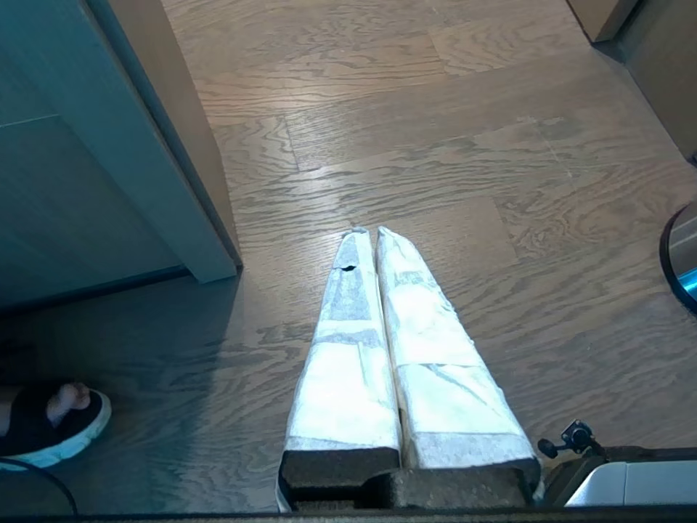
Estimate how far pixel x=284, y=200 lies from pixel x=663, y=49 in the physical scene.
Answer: 714 millimeters
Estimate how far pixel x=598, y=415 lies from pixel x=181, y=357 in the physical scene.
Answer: 625 millimeters
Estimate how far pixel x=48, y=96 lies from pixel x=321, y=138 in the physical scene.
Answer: 567 millimeters
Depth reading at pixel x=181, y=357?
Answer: 708 millimeters
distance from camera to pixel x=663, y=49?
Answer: 842 millimeters
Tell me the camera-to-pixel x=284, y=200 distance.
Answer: 820 millimeters
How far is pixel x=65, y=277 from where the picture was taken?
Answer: 642 millimeters
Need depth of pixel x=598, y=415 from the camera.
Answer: 690 millimeters
